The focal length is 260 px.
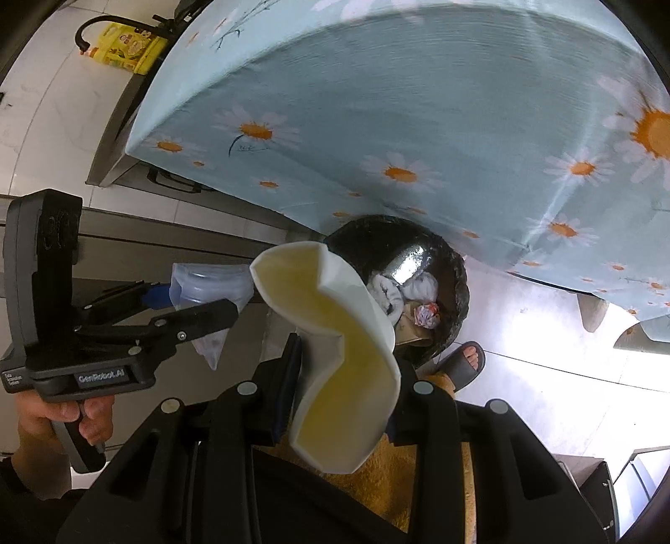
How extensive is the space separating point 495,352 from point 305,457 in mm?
869

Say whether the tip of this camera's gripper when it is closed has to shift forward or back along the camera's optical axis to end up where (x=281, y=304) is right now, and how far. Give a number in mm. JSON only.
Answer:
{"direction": "back", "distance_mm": 45}

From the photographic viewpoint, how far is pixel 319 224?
0.46 metres

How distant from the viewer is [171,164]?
0.22m

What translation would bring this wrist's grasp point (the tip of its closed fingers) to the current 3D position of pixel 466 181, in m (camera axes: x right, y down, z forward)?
(0.080, -0.095, 0.003)

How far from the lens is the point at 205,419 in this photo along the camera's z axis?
6.5cm

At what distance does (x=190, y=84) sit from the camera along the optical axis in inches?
3.66

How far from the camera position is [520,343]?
66.4 cm

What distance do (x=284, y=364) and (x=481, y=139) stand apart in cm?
12.1

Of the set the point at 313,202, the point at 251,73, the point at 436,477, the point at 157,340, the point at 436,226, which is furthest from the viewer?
the point at 313,202

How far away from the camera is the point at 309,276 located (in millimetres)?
80

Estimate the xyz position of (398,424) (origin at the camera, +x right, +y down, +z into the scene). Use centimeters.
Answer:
(1.9, 4.2, 6.3)

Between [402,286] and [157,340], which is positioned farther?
[402,286]

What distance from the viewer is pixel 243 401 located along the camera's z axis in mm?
69

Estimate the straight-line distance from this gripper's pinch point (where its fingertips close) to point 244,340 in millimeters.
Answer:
1084

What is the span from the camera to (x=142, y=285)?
6.51 inches

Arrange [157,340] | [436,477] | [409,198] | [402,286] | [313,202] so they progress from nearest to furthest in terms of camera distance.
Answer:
1. [436,477]
2. [157,340]
3. [409,198]
4. [313,202]
5. [402,286]

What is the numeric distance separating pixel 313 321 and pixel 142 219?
799 millimetres

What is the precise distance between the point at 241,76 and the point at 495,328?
0.90m

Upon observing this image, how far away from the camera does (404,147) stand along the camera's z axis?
0.388 ft

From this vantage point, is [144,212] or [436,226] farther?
[144,212]

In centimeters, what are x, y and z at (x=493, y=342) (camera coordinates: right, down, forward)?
(53.8, 21.7, 71.8)

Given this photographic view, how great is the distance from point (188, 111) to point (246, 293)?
120mm

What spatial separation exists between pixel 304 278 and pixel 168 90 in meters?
0.18

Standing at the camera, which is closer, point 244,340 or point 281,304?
point 281,304

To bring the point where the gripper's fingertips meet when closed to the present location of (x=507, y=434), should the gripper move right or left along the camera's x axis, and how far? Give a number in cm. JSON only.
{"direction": "right", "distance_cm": 4.8}

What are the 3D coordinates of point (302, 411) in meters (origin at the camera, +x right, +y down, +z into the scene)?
(-0.009, 0.042, 0.073)
